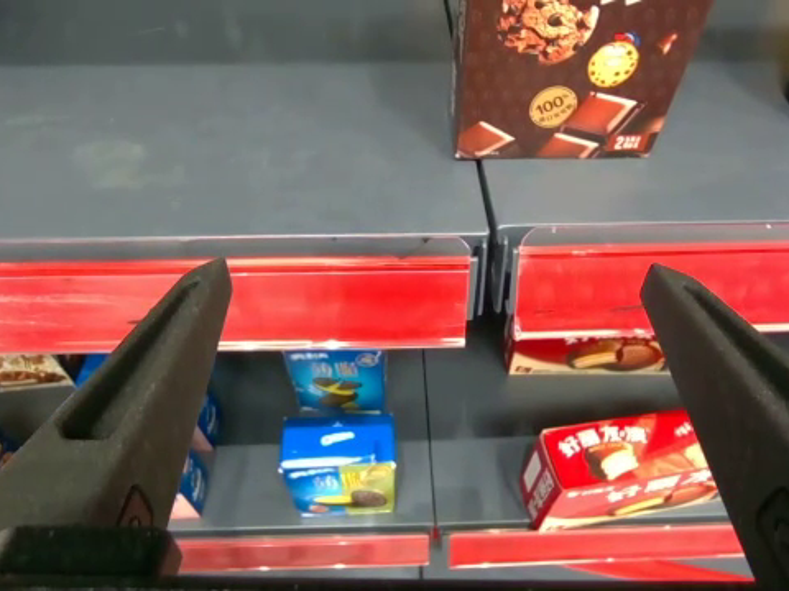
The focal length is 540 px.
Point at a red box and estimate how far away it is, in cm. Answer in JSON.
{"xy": [613, 468], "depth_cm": 47.8}
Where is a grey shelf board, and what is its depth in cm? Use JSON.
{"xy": [114, 122], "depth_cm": 26.5}
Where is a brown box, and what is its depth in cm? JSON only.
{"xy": [571, 64], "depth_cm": 21.0}
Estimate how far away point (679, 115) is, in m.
0.27
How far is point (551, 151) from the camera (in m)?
0.24
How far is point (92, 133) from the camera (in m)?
0.26
